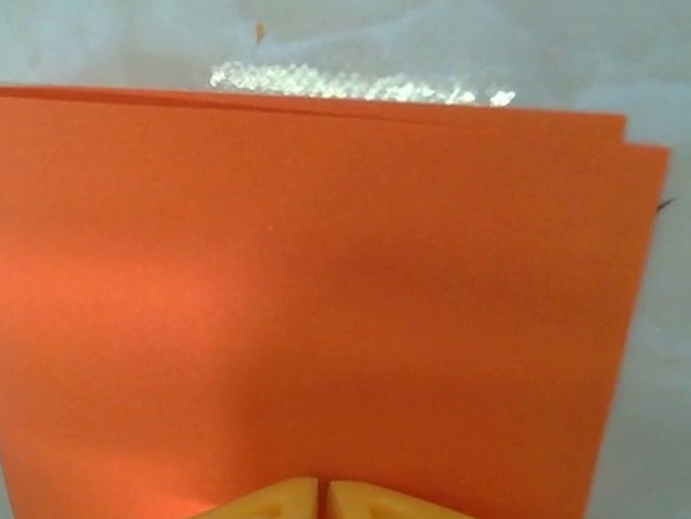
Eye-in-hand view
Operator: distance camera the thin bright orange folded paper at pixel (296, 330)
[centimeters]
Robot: 8 cm
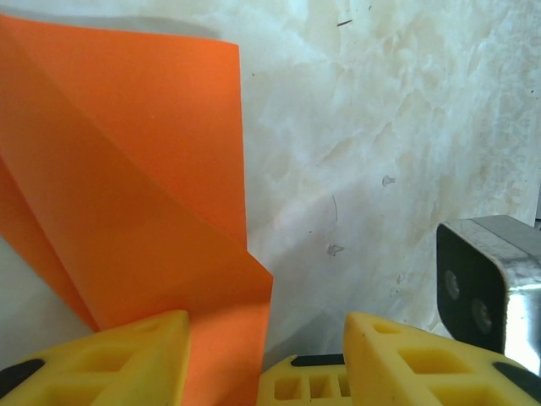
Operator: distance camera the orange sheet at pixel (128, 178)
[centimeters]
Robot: 8 cm
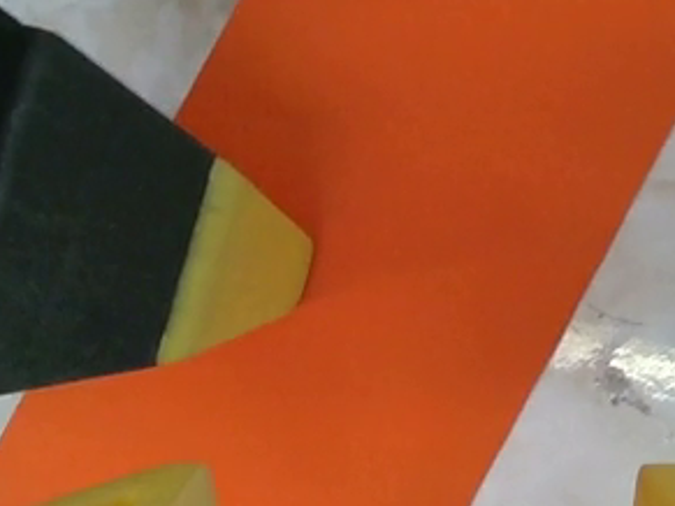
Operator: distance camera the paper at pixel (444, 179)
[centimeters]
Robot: 17 cm
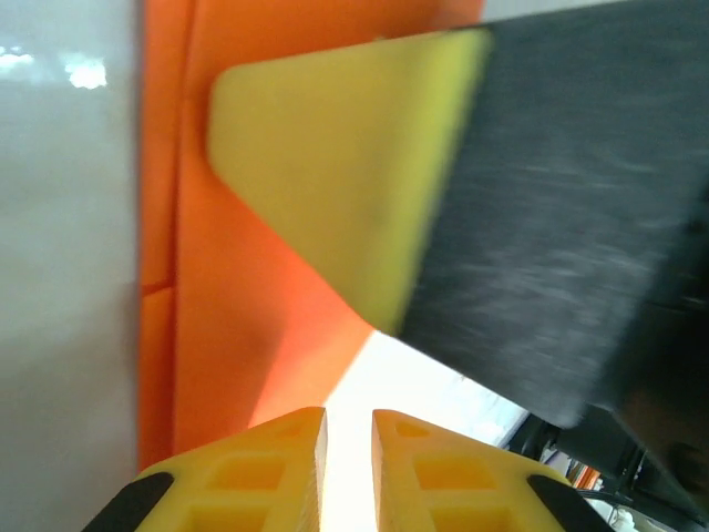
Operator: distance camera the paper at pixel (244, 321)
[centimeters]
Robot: 9 cm
